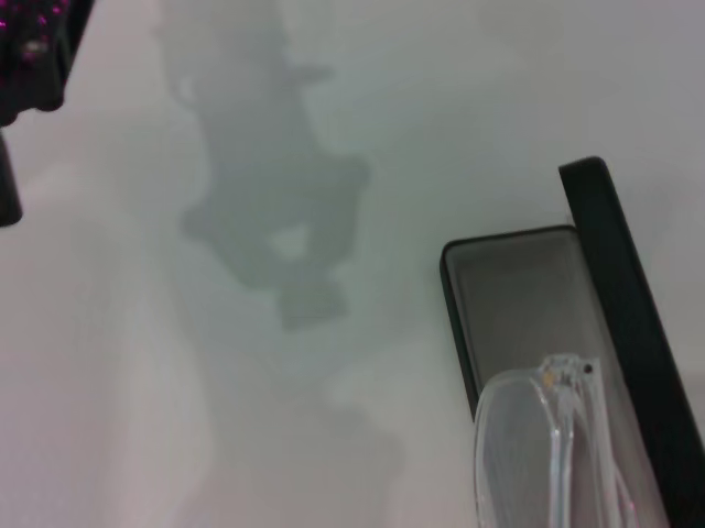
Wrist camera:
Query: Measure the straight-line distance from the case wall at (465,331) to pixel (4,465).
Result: 8.0 inches
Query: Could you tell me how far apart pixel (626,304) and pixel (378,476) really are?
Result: 4.9 inches
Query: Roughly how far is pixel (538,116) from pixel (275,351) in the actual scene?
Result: 7.0 inches
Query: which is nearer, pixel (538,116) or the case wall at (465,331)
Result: The case wall at (465,331)
